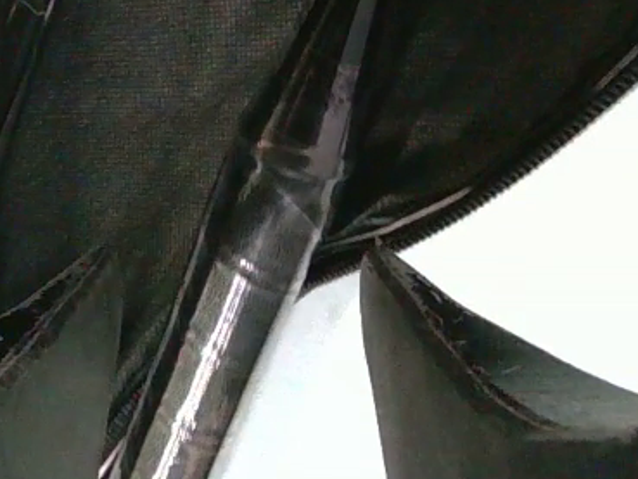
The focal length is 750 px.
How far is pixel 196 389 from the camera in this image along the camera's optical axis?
0.517 feet

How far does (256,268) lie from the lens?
14.8cm

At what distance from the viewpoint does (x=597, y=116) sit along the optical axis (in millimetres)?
172

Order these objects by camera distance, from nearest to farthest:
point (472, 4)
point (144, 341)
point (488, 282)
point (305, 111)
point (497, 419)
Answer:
1. point (497, 419)
2. point (305, 111)
3. point (472, 4)
4. point (488, 282)
5. point (144, 341)

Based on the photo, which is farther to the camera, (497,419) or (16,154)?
(16,154)

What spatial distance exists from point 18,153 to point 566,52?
159 mm

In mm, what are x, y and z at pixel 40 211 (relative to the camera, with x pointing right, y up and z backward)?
(-88, 9, -227)

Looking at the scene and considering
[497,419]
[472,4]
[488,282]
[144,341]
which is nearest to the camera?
[497,419]

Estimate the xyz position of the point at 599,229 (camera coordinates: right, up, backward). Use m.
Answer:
(0.065, 0.003, -0.184)

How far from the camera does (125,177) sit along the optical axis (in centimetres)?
21.7

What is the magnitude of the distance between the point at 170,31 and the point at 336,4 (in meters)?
0.077

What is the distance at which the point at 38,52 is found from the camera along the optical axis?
0.698 feet

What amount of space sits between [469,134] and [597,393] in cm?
10.4

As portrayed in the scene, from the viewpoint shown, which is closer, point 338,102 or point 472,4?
point 338,102

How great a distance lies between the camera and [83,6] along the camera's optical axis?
20.5cm

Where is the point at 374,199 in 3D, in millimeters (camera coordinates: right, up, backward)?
(13, 10, -180)

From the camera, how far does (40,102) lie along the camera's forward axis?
0.217m

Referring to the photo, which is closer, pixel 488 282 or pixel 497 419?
pixel 497 419

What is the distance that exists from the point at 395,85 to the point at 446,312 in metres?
0.082

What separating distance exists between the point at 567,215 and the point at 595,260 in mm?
12

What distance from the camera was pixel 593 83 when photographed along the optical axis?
0.168 m

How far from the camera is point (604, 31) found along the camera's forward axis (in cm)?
16.5

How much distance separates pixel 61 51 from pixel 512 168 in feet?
0.431
